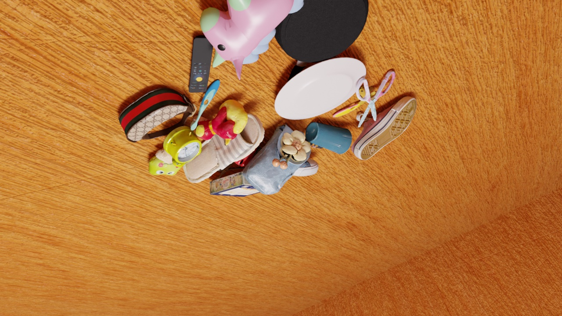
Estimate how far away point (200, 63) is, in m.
0.836
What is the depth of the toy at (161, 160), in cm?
104.3
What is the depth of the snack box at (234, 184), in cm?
119.0
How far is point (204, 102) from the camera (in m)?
0.917
